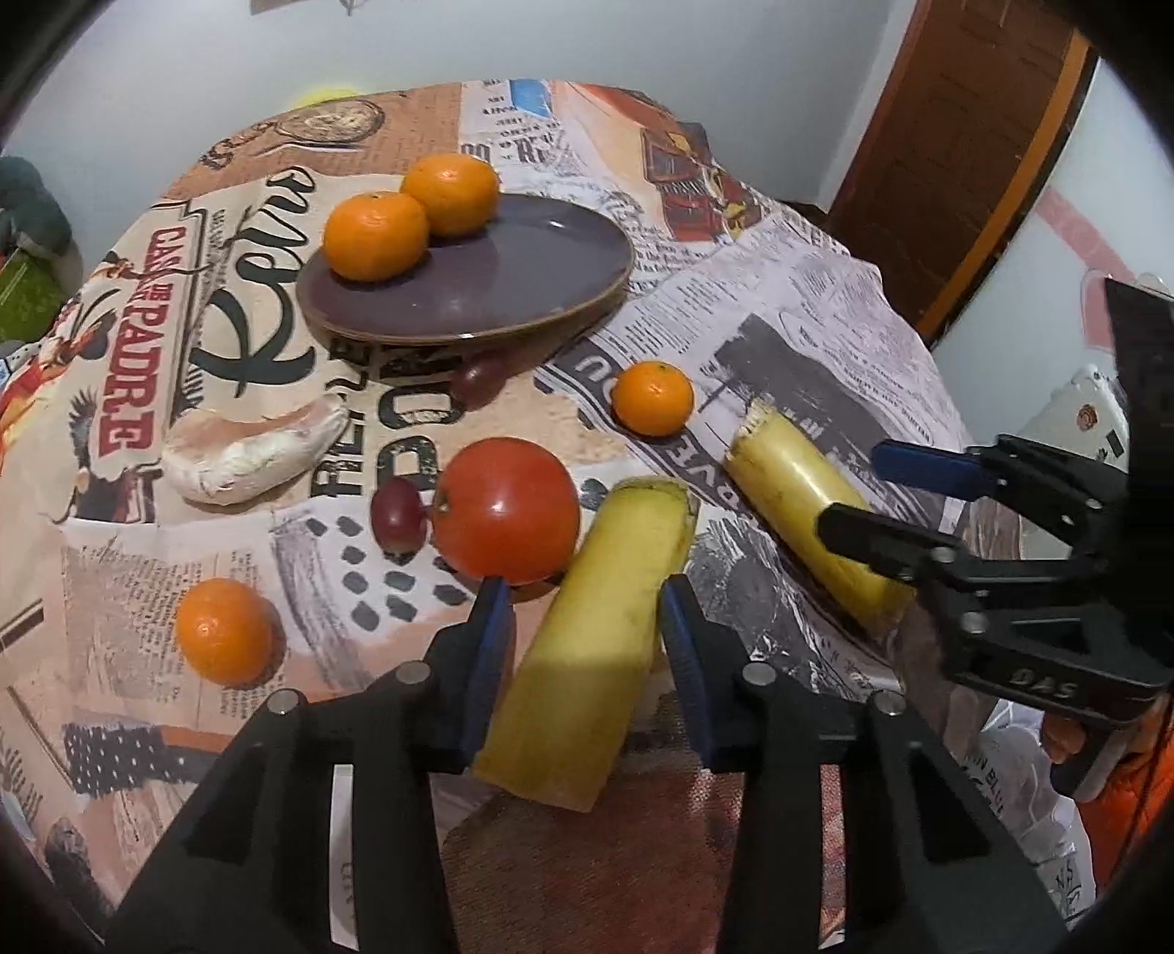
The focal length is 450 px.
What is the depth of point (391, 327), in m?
0.184
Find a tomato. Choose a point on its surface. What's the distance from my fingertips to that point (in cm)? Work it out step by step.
Where the fingertips would meet: pixel (588, 590), depth ≈ 13.1 cm
Tomato: pixel (507, 509), depth ≈ 12.4 cm
Forward = object depth − fingertip depth = 12.4 − 13.1 = -0.7 cm
Right of the fingertips ≈ -2.2 cm
Down from the fingertips ≈ -2.5 cm
Straight-line distance = √(forward² + right² + down²) = √((-0.7)² + (-2.2)² + (-2.5)²) = 3.4 cm
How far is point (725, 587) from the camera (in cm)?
15.5
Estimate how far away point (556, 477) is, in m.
0.136
